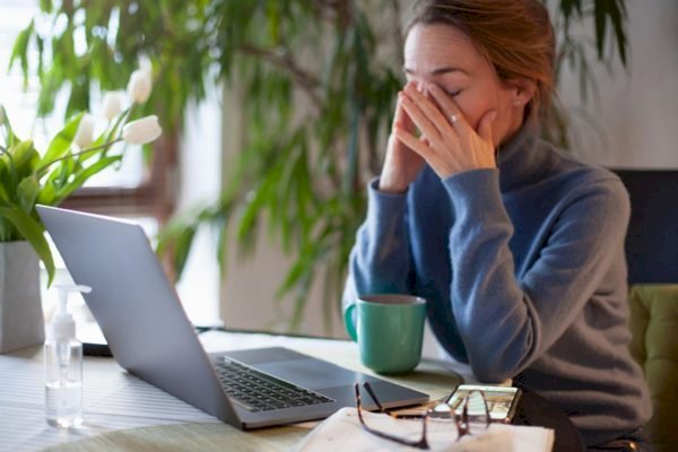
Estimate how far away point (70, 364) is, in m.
1.803
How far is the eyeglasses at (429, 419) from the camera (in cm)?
172.9
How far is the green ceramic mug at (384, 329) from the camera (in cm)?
204.2
